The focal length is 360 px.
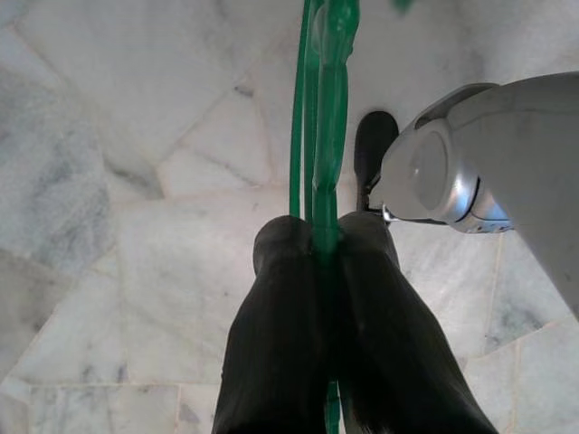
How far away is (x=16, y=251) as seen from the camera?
0.678 m

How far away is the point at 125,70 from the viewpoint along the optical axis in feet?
1.919

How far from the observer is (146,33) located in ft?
1.863

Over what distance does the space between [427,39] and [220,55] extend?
0.320m

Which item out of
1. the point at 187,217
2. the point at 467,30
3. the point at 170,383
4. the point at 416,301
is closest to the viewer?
the point at 416,301

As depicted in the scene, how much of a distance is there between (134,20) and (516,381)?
923 mm

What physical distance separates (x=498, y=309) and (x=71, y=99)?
0.828m

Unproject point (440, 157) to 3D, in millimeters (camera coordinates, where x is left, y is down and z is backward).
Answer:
(-102, -43, -252)

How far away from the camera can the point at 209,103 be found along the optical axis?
59.0 cm

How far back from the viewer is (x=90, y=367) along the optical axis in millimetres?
732

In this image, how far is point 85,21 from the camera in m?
0.569

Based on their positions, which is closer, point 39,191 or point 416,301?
point 416,301

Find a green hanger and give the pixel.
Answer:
(326, 108)

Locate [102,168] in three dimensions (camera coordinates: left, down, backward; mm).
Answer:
(333, -89, -630)

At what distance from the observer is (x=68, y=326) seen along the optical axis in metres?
0.712

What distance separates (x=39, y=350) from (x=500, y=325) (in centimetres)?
90.1

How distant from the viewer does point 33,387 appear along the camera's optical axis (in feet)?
2.468

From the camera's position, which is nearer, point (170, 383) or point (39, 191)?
point (39, 191)
